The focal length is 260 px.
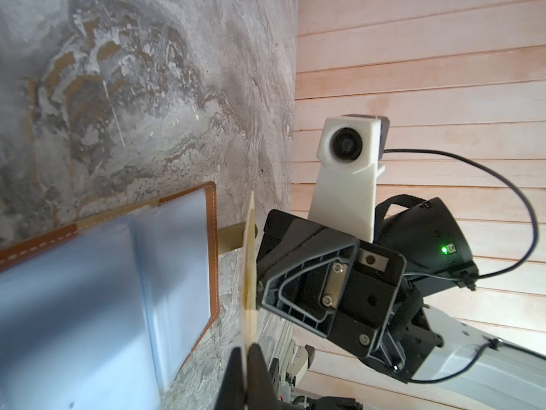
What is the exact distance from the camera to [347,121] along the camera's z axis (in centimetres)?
16.9

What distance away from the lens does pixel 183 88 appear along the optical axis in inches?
6.13

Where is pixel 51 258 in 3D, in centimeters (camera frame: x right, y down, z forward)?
(-6.9, 1.5, 7.1)

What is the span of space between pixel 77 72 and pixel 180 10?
88 mm

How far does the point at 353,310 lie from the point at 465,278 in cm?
12.1

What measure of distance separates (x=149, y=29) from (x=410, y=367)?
13.15 inches

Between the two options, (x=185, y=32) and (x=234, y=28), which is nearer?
(x=185, y=32)

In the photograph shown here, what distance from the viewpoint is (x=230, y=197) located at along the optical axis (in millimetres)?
239

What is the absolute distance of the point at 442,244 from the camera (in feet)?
0.74

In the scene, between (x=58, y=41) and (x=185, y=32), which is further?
(x=185, y=32)

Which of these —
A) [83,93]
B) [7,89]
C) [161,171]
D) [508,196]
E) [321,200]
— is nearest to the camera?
[7,89]

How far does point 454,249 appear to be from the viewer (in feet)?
0.73

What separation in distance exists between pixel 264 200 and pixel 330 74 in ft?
1.28

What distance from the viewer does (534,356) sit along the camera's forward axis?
293 millimetres

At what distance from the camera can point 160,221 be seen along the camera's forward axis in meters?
0.12

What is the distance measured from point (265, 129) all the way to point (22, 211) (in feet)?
0.97

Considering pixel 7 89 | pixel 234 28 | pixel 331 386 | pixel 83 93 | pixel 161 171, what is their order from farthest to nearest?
pixel 331 386 > pixel 234 28 > pixel 161 171 > pixel 83 93 > pixel 7 89

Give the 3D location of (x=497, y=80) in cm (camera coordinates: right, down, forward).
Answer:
(42.4, -22.2, 55.1)

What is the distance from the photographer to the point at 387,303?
17.2cm

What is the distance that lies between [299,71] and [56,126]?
0.61m

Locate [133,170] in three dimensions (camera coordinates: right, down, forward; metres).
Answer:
(-0.068, -0.015, 0.118)

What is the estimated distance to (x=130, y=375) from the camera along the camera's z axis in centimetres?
10.5

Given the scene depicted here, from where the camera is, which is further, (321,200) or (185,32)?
(321,200)
